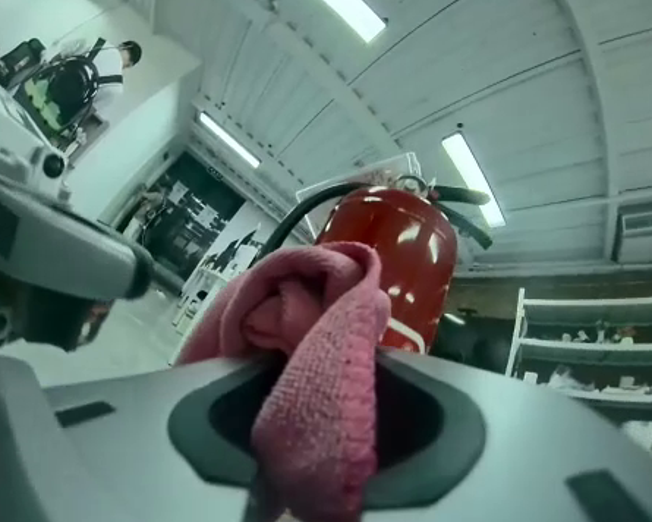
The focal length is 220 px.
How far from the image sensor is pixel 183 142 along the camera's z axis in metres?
4.266

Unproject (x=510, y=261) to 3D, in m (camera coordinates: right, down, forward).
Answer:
(2.960, 0.069, 2.921)

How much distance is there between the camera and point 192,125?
3812mm

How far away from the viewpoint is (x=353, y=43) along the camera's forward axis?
59.90 inches

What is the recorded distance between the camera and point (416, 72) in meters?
1.523

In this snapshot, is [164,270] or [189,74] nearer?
[189,74]

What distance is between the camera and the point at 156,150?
10.959 ft

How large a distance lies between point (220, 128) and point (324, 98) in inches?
68.75

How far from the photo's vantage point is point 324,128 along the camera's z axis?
267.4 centimetres

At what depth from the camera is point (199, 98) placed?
9.992 ft

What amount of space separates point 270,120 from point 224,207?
2740 mm

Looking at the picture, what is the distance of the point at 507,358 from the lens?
196.9 centimetres

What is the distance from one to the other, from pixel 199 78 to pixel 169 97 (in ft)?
2.130

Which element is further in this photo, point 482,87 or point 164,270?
point 164,270

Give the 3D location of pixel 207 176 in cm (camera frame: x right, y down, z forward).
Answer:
(-288.0, -197.0, 480.0)

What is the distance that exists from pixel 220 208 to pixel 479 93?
531.9 cm

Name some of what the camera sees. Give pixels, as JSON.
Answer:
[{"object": "cloth", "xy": [314, 379]}, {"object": "extinguisher", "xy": [387, 252]}]

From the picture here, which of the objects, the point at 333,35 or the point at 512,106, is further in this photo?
the point at 333,35
